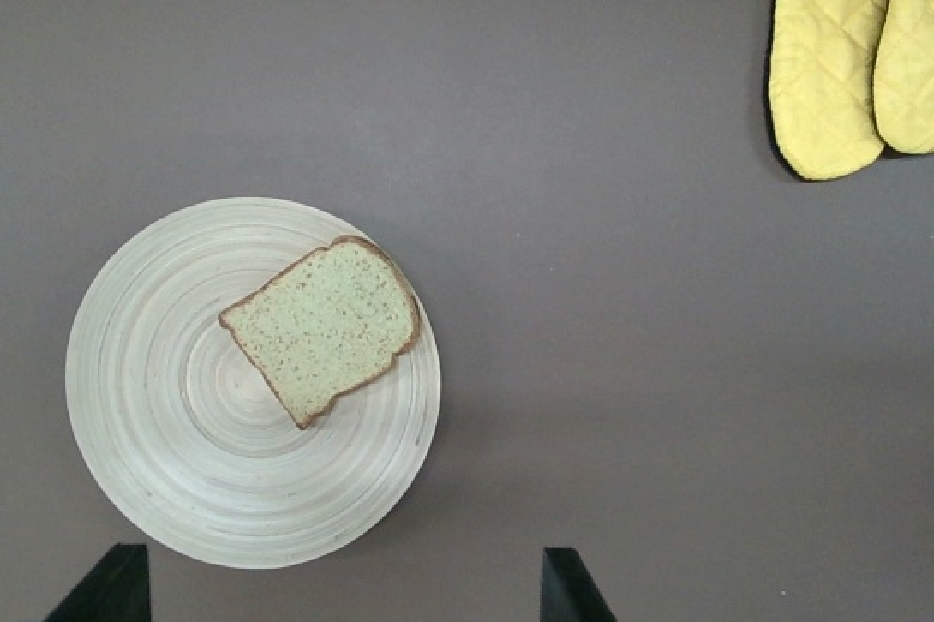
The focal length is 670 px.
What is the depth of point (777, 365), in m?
0.549
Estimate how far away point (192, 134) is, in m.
0.553
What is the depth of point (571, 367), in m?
0.557
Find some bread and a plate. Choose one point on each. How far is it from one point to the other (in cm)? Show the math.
Bread: pixel (324, 329), depth ≈ 52.1 cm
Plate: pixel (179, 441), depth ≈ 55.9 cm
Offset in the image plane ≈ 15.8 cm
Depth offset = 55.9 − 52.1 = 3.8 cm
Total distance = √(offset in the image plane² + depth offset²) = √(15.8² + 3.8²) = 16.3 cm
